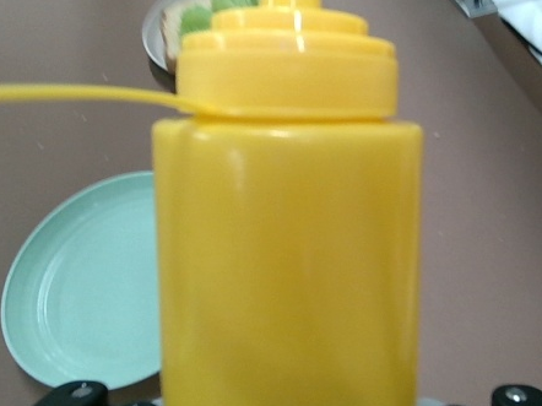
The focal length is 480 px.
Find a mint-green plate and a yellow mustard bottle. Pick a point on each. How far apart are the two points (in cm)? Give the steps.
Mint-green plate: pixel (81, 292), depth ≈ 40.8 cm
Yellow mustard bottle: pixel (287, 190), depth ≈ 7.3 cm
Offset in the image plane ≈ 23.3 cm
Depth offset = 40.8 - 7.3 = 33.5 cm
Total distance = √(offset in the image plane² + depth offset²) = √(23.3² + 33.5²) = 40.8 cm
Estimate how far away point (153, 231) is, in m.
0.438
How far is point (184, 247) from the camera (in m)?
0.078
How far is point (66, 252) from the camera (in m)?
0.431
